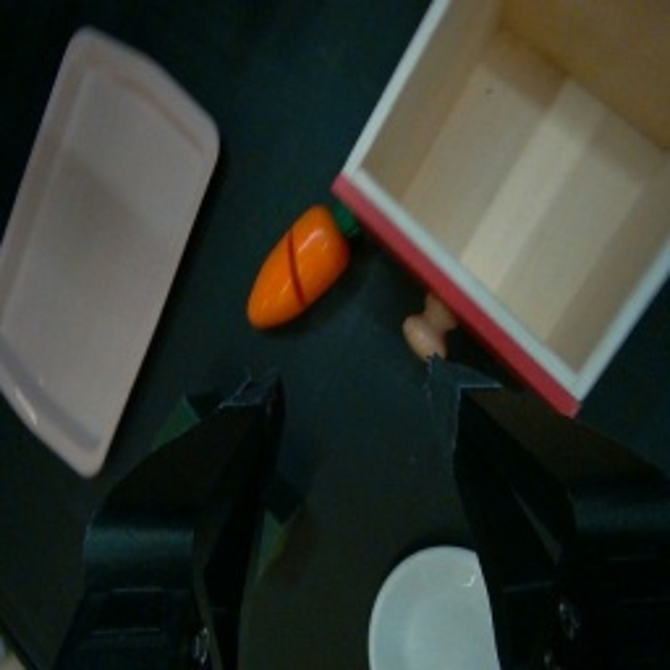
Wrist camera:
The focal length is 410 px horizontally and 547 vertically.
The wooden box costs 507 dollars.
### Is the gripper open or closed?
The gripper is open.

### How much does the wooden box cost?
507 dollars

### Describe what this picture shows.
A dark gripper is held over a toy carrot, a pale pink tray, an open wooden box with a red front and a round white dish.

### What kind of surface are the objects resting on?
They are on a dark, plain surface.

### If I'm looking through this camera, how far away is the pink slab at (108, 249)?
approx. 31.1 cm

